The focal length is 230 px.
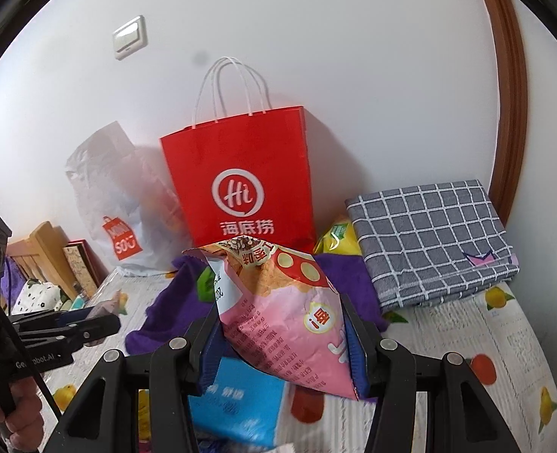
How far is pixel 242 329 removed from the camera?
9.2 centimetres

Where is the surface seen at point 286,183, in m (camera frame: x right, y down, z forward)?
(0.012, -0.066, 0.352)

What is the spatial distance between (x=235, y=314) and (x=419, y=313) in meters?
0.31

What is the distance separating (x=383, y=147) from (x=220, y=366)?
0.45 metres

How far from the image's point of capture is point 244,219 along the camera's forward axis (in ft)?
1.29

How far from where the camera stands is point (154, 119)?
16.15 inches

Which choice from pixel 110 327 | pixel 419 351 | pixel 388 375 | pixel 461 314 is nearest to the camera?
pixel 388 375

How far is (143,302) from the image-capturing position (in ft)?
1.28

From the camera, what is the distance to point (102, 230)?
1.330 feet

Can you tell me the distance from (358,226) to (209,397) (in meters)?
0.34

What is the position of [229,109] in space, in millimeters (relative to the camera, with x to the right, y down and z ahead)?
(-92, -221, 396)

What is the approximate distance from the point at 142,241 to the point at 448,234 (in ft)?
1.92

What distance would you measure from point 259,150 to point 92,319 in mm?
295

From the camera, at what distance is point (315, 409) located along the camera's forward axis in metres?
0.20

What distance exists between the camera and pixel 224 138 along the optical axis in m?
0.32

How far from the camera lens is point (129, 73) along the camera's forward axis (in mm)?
353

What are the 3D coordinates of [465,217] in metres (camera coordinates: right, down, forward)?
(0.379, -0.025, 0.363)

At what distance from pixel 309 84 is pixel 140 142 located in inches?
14.83

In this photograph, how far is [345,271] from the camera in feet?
1.19

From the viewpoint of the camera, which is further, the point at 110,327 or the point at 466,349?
the point at 466,349

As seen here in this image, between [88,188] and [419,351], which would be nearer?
[419,351]

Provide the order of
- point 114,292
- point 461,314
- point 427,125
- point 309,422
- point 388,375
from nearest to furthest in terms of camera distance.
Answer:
point 388,375, point 309,422, point 461,314, point 427,125, point 114,292

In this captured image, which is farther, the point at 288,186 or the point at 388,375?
the point at 288,186
